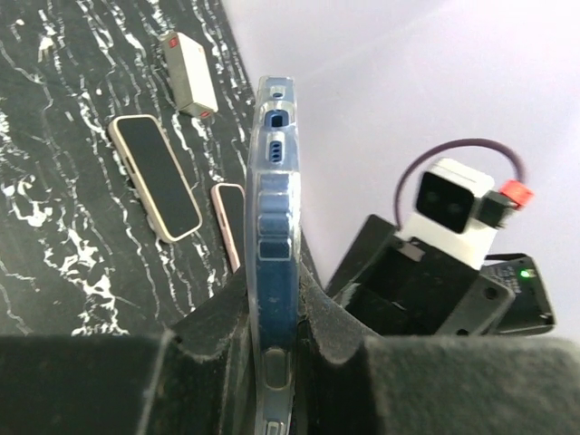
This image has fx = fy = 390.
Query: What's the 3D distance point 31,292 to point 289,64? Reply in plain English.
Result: roughly 65.6 cm
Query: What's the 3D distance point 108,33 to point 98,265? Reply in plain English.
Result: roughly 29.1 cm
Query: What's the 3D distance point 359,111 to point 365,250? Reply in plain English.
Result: roughly 54.2 cm
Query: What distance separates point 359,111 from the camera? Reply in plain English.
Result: Estimated at 76.2 cm.
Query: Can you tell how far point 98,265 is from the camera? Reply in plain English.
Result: I'd estimate 36.1 cm.
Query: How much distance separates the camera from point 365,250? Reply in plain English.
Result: Its depth is about 27.7 cm.
